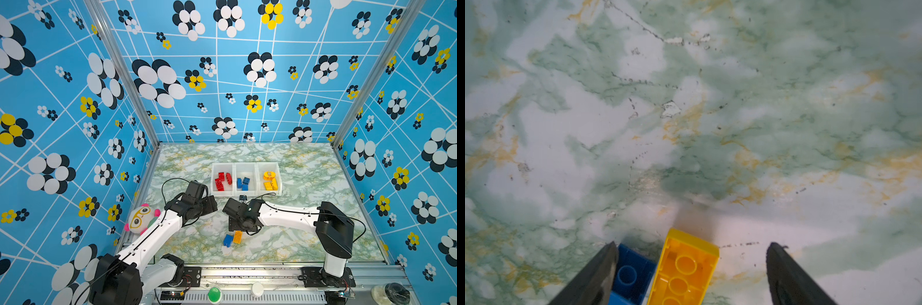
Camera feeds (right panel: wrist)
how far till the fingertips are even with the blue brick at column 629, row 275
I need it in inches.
0.8 inches
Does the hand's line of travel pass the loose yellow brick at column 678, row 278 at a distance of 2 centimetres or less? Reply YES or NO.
NO
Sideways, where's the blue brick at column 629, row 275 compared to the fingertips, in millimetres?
40 millimetres to the left
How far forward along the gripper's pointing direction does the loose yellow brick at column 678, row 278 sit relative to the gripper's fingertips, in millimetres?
11 millimetres
